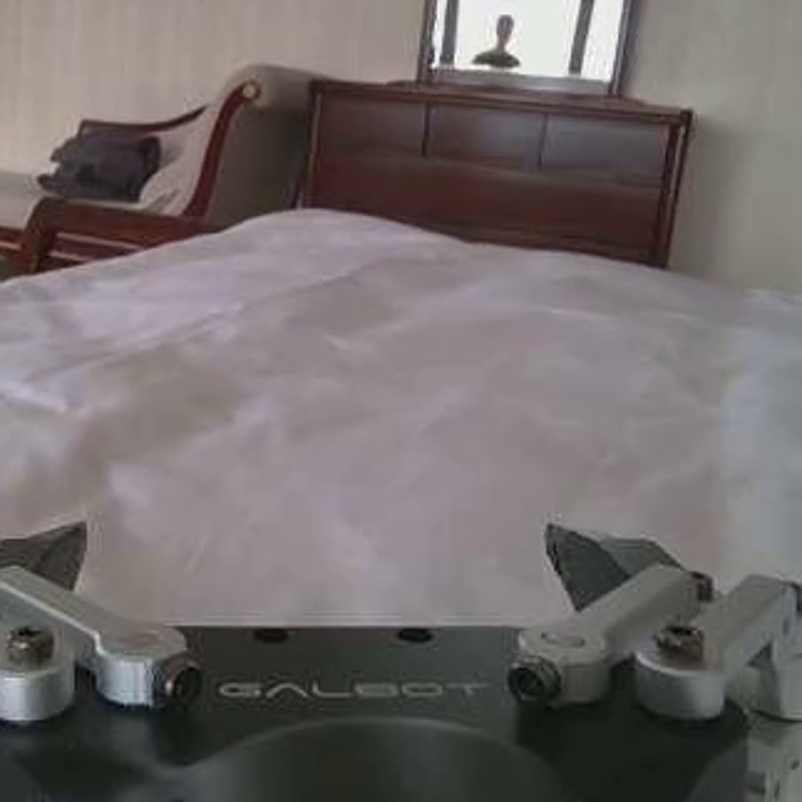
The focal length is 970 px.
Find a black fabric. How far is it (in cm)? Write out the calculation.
Location: (103, 165)
Edges: (58, 165), (157, 165)
Apparent size = 157 - 58 = 99 px
Physical size: about 36.0 cm
Depth = focal length * physical size / apparent size = 970 * 36.0 / 99 = 352.7 cm
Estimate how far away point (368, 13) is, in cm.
345.4
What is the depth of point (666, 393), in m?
0.716
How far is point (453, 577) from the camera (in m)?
0.431
